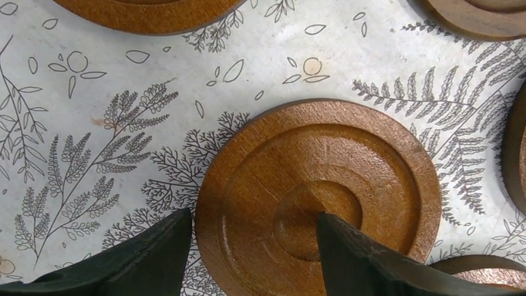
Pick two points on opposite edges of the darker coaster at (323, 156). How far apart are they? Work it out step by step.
Real size ≈ 10.7 cm
Edges: (210, 273), (416, 140)
Size in pixels = √((416 - 210)² + (273 - 140)²) = 245 px
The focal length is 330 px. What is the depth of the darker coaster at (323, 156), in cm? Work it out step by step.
Depth = focal length × real size / size in pixels = 330 × 10.7 / 245 = 14.4 cm
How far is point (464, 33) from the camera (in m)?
0.127
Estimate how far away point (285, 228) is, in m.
0.153
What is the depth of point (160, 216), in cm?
15.5
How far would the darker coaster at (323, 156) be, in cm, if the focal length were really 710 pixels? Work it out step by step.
Depth = focal length × real size / size in pixels = 710 × 10.7 / 245 = 31.0 cm
